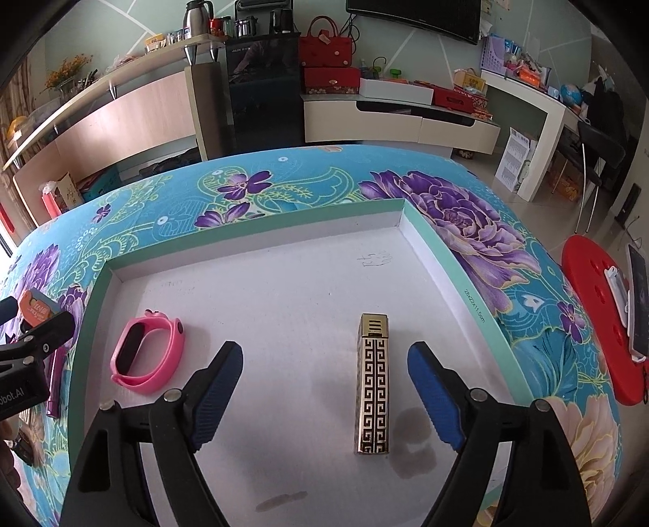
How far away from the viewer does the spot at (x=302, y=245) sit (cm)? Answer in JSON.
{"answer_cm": 21.1}
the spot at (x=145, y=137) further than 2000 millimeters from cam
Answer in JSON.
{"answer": false}
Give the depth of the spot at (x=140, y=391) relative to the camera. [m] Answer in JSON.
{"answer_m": 0.118}
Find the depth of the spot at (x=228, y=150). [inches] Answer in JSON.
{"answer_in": 47.7}
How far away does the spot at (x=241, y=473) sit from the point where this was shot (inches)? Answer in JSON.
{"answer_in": 4.0}
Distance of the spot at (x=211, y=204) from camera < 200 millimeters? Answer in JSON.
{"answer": false}
